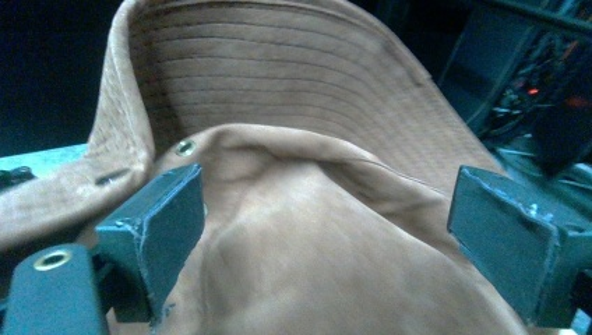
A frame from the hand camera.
The distance between the lens and point (538, 99) is 5.1 ft.
Point (514, 151) has a depth from the camera of 5.6 ft.
From the viewpoint of this photo, point (485, 120) is 4.5 ft away.
The straight-line distance between point (486, 74) and point (550, 168) is 2.0 ft.
From where the picture was taken, point (550, 168) is about 4.8 ft away.
